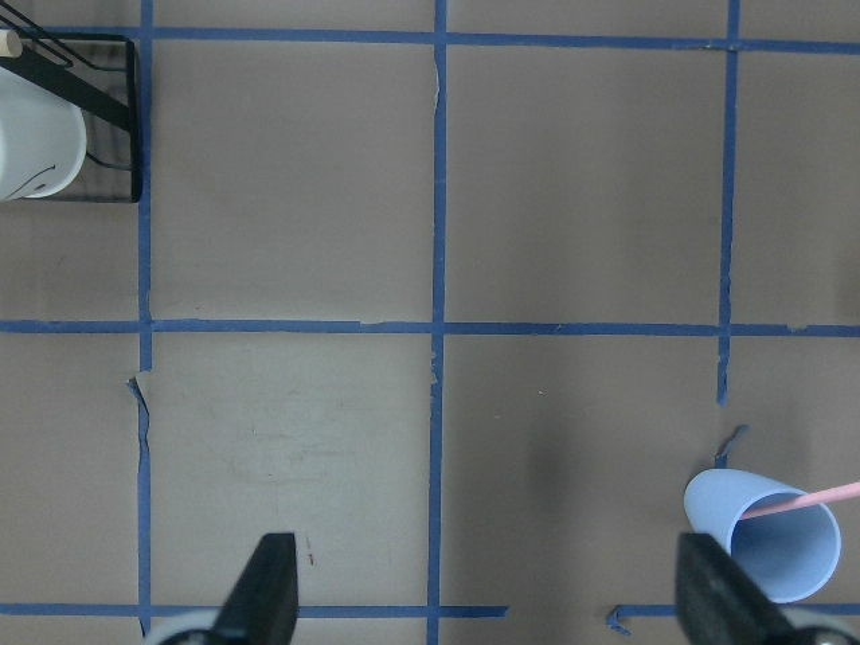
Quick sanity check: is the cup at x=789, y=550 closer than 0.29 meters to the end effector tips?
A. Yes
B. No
B.

